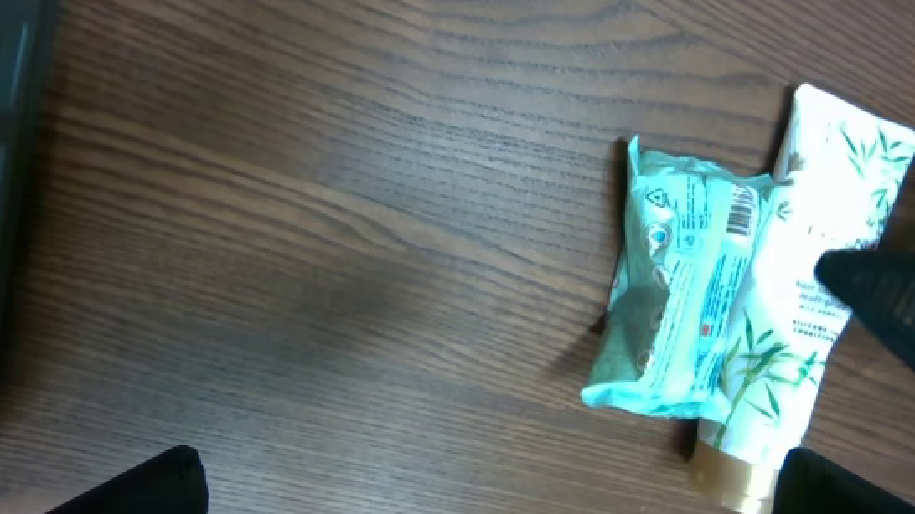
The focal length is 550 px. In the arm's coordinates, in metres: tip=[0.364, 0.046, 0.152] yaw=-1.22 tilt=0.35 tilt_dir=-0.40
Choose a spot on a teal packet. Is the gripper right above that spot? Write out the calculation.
Teal packet: pixel (692, 201)
Spot straight below the gripper: (395, 291)
Error right in the image ≈ 0.128 m
Error up in the image ≈ 0.042 m
Image right, in the arm's axes = (cos(yaw), sin(yaw)) = (cos(-1.22), sin(-1.22)) = (0.344, -0.939)
Image up, in the arm's axes = (-sin(yaw), cos(yaw)) = (0.939, 0.344)
Move = error right · image right + error up · image up = 0.128 · (0.344, -0.939) + 0.042 · (0.939, 0.344) = (0.083, -0.106) m
Target = tip + move = (0.364, 0.046) + (0.083, -0.106) = (0.447, -0.060) m
Length of the move = √(0.083² + (-0.106)²) = 0.135 m
Lined up (within 0.02 m)? 0.135 ≥ 0.02, so no
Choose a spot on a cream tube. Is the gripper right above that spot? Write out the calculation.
Cream tube: pixel (845, 149)
Spot straight below the gripper: (395, 291)
Error right in the image ≈ 0.226 m
Error up in the image ≈ 0.067 m
Image right, in the arm's axes = (cos(yaw), sin(yaw)) = (cos(-1.22), sin(-1.22)) = (0.344, -0.939)
Image up, in the arm's axes = (-sin(yaw), cos(yaw)) = (0.939, 0.344)
Move = error right · image right + error up · image up = 0.226 · (0.344, -0.939) + 0.067 · (0.939, 0.344) = (0.141, -0.189) m
Target = tip + move = (0.364, 0.046) + (0.141, -0.189) = (0.505, -0.143) m
Length of the move = √(0.141² + (-0.189)²) = 0.236 m
Lined up (within 0.02 m)? 0.236 ≥ 0.02, so no
